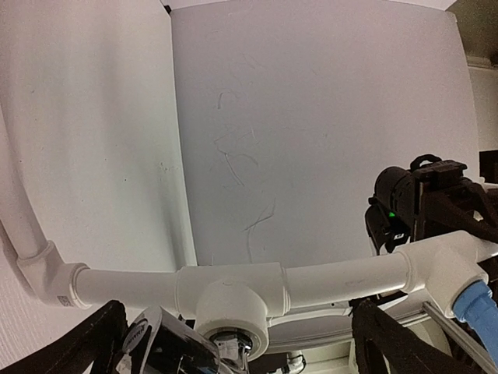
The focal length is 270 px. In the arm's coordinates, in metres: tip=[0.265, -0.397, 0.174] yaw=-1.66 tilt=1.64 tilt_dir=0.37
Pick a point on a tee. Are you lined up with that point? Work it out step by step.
Tee: pixel (233, 299)
Spot straight below the gripper: (192, 321)
Gap right in the picture ≈ 0.005 m
Gap up in the picture ≈ 0.028 m
Picture right, in the arm's axes = (cos(yaw), sin(yaw)) = (cos(-1.66), sin(-1.66)) = (-0.089, -0.996)
Picture up, in the arm's axes = (-sin(yaw), cos(yaw)) = (0.996, -0.089)
Move = gap right × picture right + gap up × picture up = 0.005 × (-0.089, -0.996) + 0.028 × (0.996, -0.089) = (0.027, -0.007) m
New position = tip + move = (0.265, -0.397) + (0.027, -0.007) = (0.292, -0.404) m
Length of the move = √(0.027² + (-0.007)²) = 0.028 m
Lined up (within 0.02 m)? 0.028 ≥ 0.02, so no
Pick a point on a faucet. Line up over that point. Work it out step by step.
Faucet: pixel (167, 343)
Spot straight below the gripper: (192, 321)
Gap right in the picture ≈ -0.001 m
Gap up in the picture ≈ -0.018 m
Picture right, in the arm's axes = (cos(yaw), sin(yaw)) = (cos(-1.66), sin(-1.66)) = (-0.089, -0.996)
Picture up, in the arm's axes = (-sin(yaw), cos(yaw)) = (0.996, -0.089)
Move = gap right × picture right + gap up × picture up = -0.001 × (-0.089, -0.996) + (-0.018) × (0.996, -0.089) = (-0.018, 0.003) m
New position = tip + move = (0.265, -0.397) + (-0.018, 0.003) = (0.247, -0.394) m
Length of the move = √((-0.018)² + 0.003²) = 0.018 m
Lined up before the move (within 0.02 m)? 0.018 < 0.02, so yes
